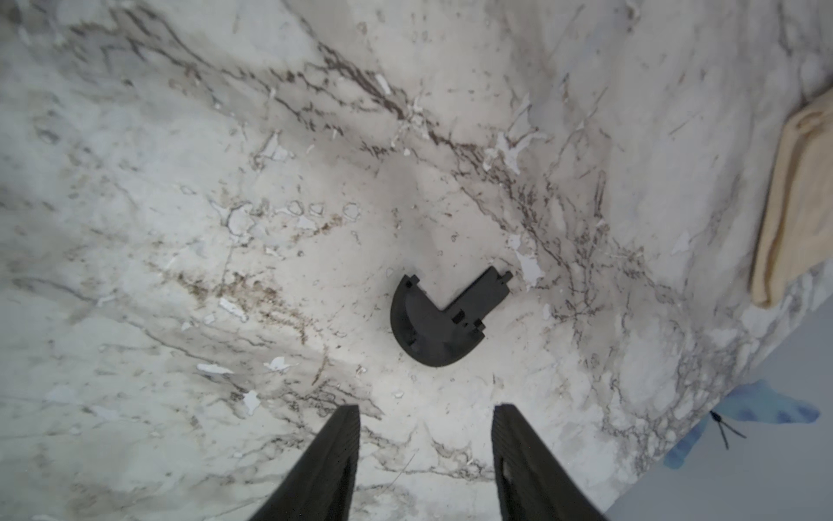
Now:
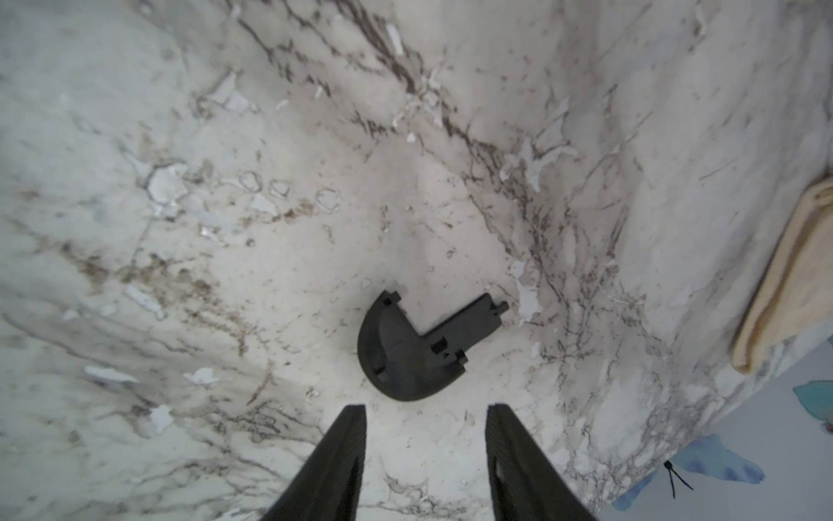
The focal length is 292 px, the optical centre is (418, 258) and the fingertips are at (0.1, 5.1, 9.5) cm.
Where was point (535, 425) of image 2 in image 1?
[561, 383]
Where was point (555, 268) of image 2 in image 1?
[548, 235]
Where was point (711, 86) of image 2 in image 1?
[657, 54]
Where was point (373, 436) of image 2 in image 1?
[415, 405]
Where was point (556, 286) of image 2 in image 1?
[553, 251]
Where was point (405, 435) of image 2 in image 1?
[443, 402]
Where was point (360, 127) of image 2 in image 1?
[368, 152]
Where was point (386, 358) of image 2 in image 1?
[416, 333]
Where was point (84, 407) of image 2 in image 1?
[199, 396]
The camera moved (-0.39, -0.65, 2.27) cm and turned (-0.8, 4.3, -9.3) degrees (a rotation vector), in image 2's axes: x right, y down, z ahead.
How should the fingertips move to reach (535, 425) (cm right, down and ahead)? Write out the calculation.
Same point in image 1: (561, 383)
Lens distortion: small, but non-square pixels can throw off triangulation
Depth: about 17.1 cm
Right of the camera: about 6.8 cm
Down from the camera: about 9.1 cm
Offset = (right, down, depth) - fingertips = (6.8, 9.1, 17.1) - (0.1, 5.1, 9.5) = (6.7, 4.0, 7.6) cm
Is that point where the fingertips would close? no
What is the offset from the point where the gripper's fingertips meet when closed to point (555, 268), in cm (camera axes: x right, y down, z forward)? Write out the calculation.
Same point in image 1: (548, 235)
Lens distortion: small
Without the rotation = (548, 235) rotated by (0.8, -4.3, 9.3) degrees = (525, 251)
Parallax in x = 525 - 555 = -30 px
Pixels from centre = 525 - 418 = 107 px
Depth = (focal length * move right - pixels from centre * move ahead) / parallax = (292 * (-0.39) - 107 * 2.27) / (-30) = (-113.88 - 242.89) / (-30) = -356.77 / (-30) = 11.9 cm
Right of the camera = (x - centre x) * depth / focal length = (555 - 418) * 11.9 / 292 = 5.6 cm
Down from the camera = (y - centre y) * depth / focal length = (268 - 258) * 11.9 / 292 = 0.4 cm
Offset = (right, down, depth) - fingertips = (5.6, 0.4, 11.9) - (0.1, 5.1, 9.5) = (5.5, -4.7, 2.4) cm
Is that point where the fingertips would close? no
